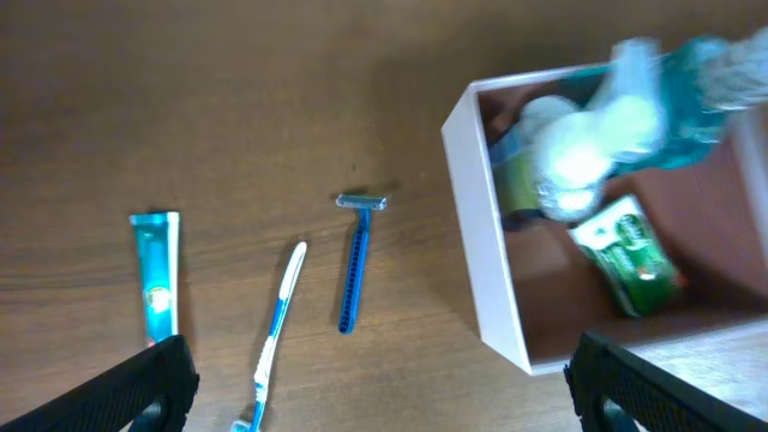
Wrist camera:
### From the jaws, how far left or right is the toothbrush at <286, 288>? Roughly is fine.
left: 8 centimetres

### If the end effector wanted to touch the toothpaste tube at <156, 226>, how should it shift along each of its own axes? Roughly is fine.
left: 19 centimetres, then down: 7 centimetres, then forward: 21 centimetres

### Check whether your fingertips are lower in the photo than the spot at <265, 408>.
no

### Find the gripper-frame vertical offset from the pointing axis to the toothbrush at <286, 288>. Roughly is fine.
down: 12 centimetres

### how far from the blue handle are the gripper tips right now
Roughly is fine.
23 centimetres

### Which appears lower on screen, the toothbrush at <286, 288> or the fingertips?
the fingertips

